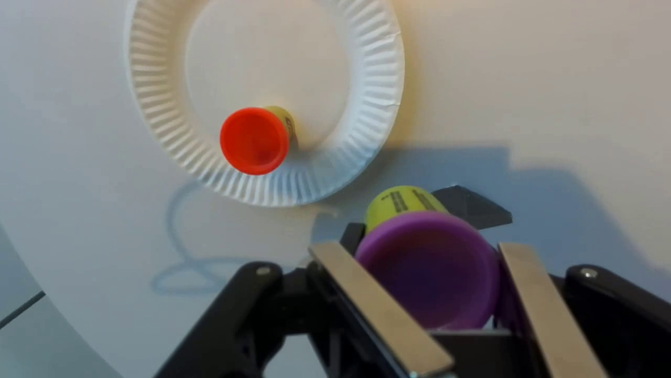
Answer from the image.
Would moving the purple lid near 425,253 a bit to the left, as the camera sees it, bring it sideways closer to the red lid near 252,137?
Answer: yes
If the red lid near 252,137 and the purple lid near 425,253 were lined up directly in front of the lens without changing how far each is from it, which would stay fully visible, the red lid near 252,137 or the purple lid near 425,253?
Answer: the purple lid
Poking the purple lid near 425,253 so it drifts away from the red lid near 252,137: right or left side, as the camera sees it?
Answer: left
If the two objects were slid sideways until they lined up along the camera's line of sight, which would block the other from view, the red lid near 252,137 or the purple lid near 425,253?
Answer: the purple lid
